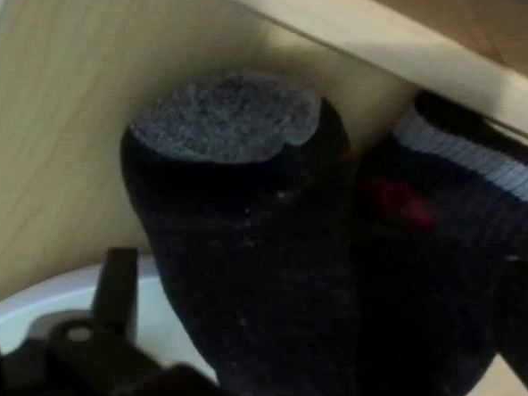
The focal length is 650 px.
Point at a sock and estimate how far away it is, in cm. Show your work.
Location: (468, 200)
Edge pixels: (357, 382), (499, 132)
Size in the image = √((499 - 357)² + (382 - 132)²) = 288 px
Real size ≈ 10.3 cm
Distance = focal length · real size / size in the image = 650 · 10.3 / 288 = 23.2 cm
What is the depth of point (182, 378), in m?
0.096
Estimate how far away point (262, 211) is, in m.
0.213
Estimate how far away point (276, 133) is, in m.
0.207
